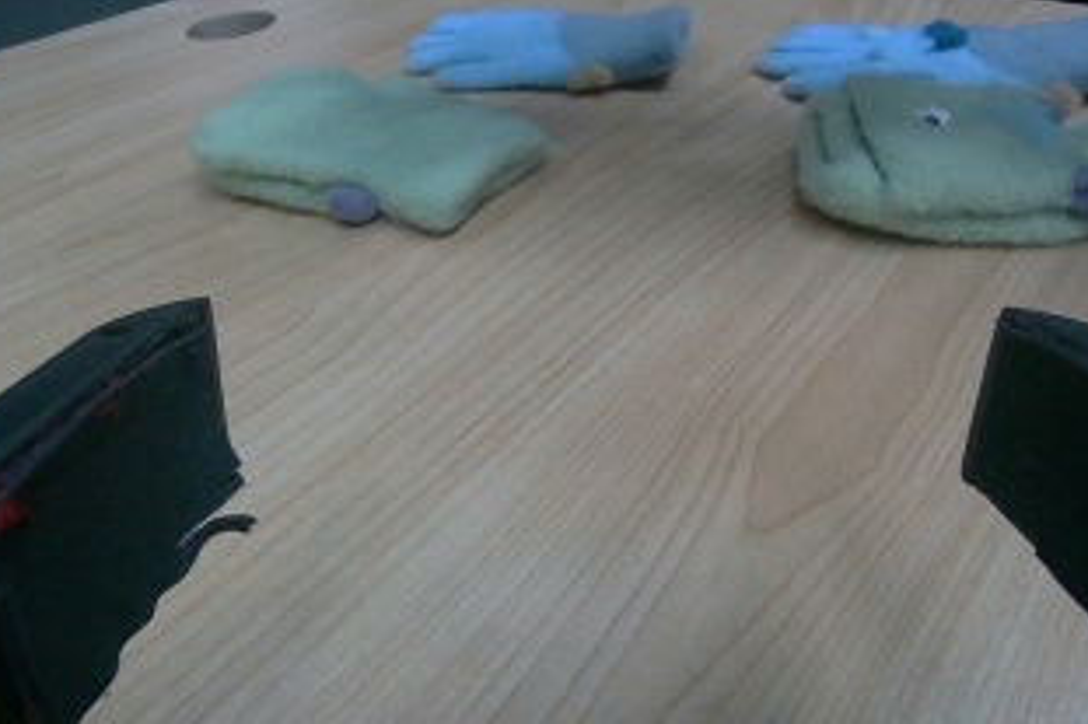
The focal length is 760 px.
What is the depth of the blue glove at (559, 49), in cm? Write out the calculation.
Physical span ~ 12.8 cm
Edge pixels: (407, 52), (683, 47)
Span in the image = sqrt((683 - 407)**2 + (52 - 47)**2) = 276 px
Depth = focal length * physical span / span in the image = 760 * 12.8 / 276 = 35.2 cm
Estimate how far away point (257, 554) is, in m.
0.152
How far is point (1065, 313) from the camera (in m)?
0.195
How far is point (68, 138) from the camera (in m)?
0.321
